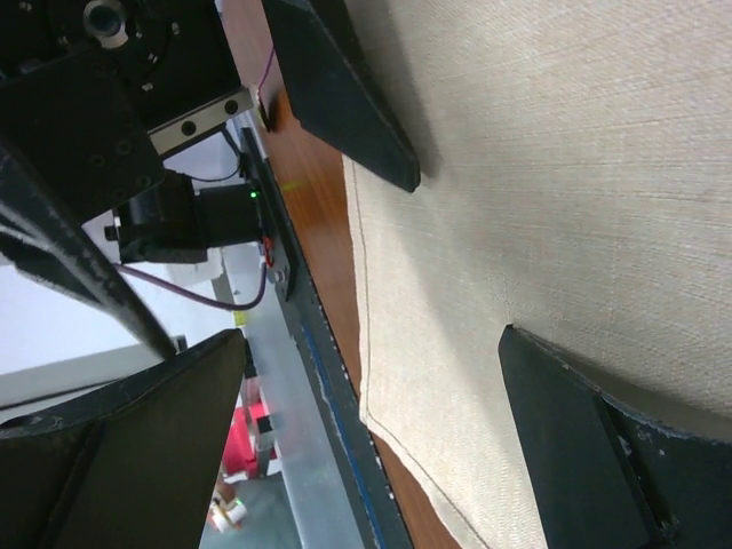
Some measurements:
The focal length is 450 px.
**Question:** From the camera, how far is pixel (424, 319)?
**Answer:** Approximately 211 millimeters.

**Question:** pixel (519, 146) further from lens than pixel (565, 485)
**Answer:** yes

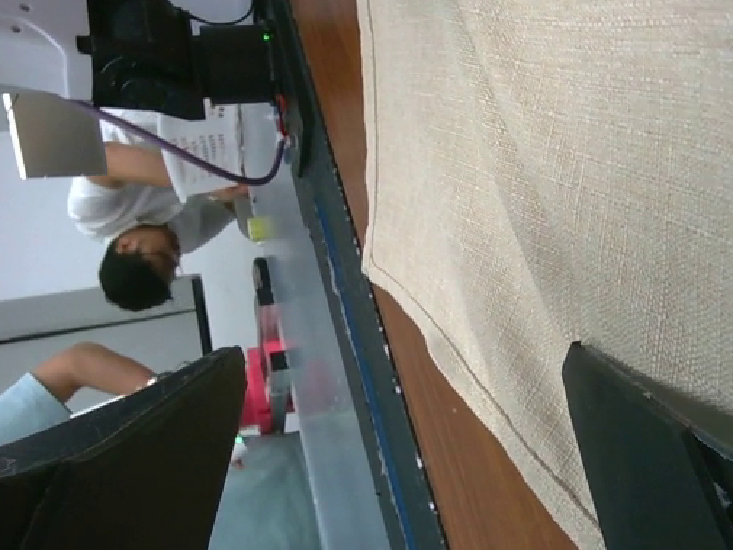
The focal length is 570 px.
**Question:** From the camera, how far is pixel (154, 16)?
**Answer:** Approximately 432 millimeters.

**Question:** pixel (283, 449) further from lens than pixel (540, 44)
**Answer:** yes

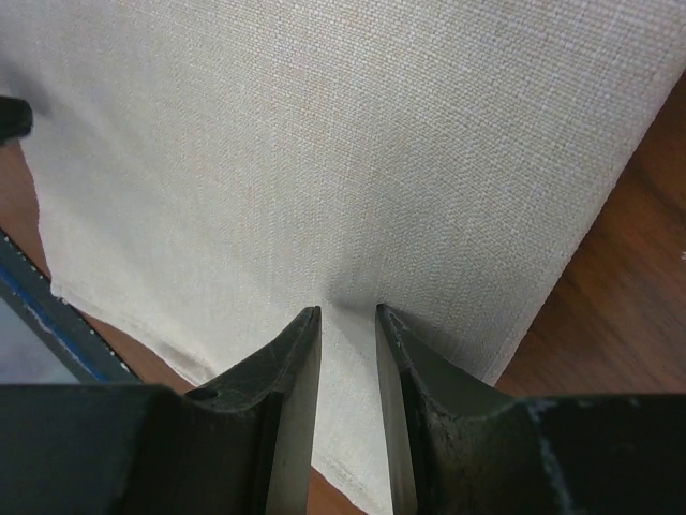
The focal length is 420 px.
**Question:** From the camera, how far is pixel (563, 93)?
**Answer:** Approximately 89 millimeters.

**Question:** pixel (444, 231) further from lens than pixel (122, 88)
**Answer:** no

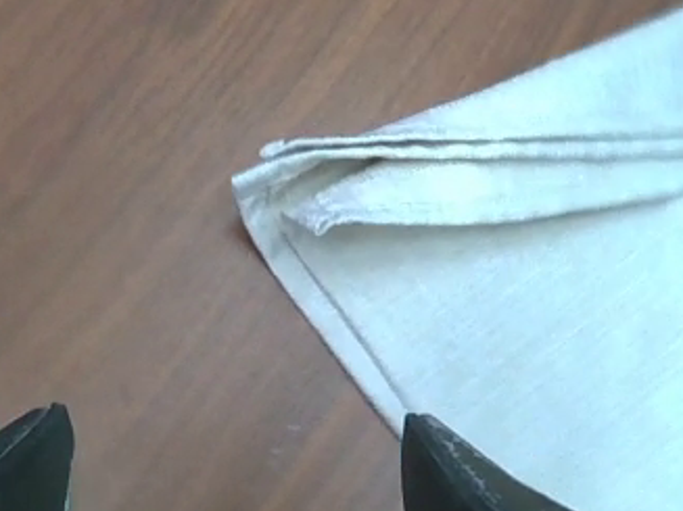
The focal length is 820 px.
**Question:** From the camera, how far is pixel (191, 28)?
**Answer:** Approximately 312 millimeters.

